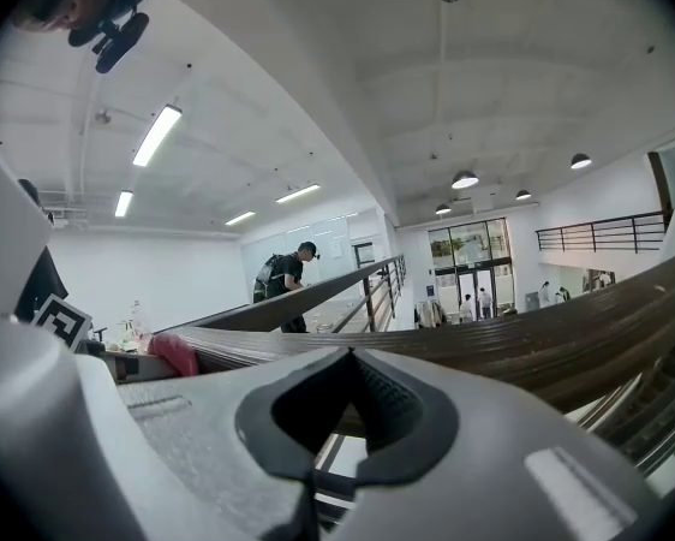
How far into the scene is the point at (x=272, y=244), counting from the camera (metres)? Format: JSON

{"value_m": 5.7}

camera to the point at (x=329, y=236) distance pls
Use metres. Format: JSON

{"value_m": 5.0}

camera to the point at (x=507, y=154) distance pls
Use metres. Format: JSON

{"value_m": 3.3}

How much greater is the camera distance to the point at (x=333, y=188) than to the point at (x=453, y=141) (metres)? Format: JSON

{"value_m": 1.7}

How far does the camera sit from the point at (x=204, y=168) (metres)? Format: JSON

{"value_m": 3.2}

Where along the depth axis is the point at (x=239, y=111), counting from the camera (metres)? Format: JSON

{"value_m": 2.0}

